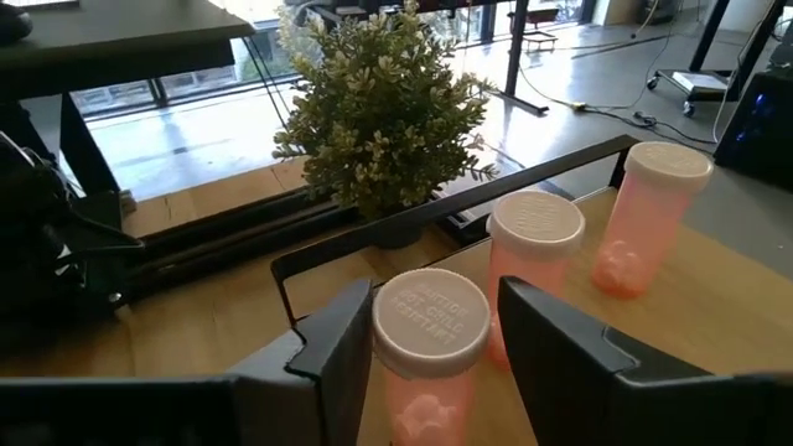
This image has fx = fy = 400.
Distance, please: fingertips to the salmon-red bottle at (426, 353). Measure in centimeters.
2.6 centimeters
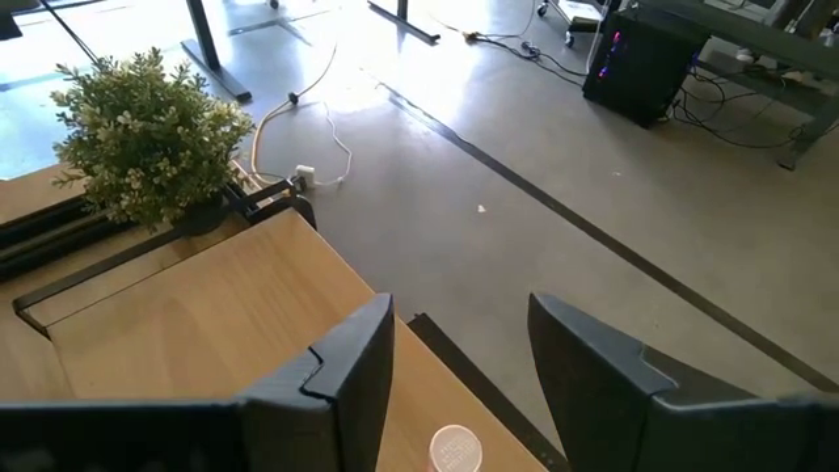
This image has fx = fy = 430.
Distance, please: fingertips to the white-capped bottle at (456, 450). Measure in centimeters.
13.4 centimeters
